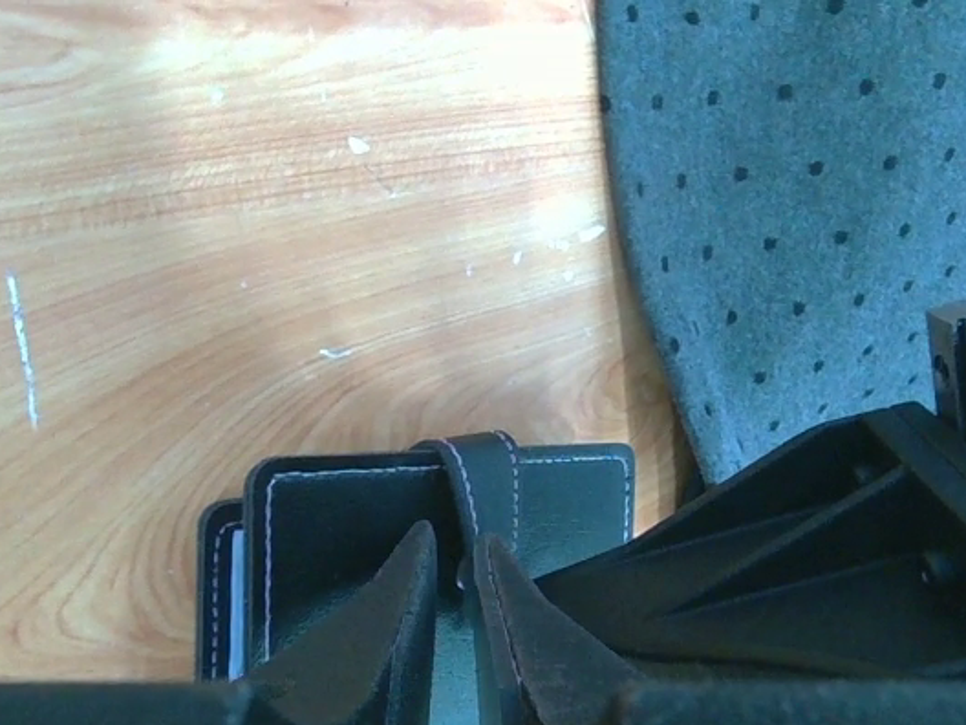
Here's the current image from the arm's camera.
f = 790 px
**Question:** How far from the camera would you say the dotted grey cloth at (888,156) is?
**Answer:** 8.7 in

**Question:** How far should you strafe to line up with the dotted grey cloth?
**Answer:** right: 4.7 in

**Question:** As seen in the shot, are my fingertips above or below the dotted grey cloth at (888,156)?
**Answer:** below

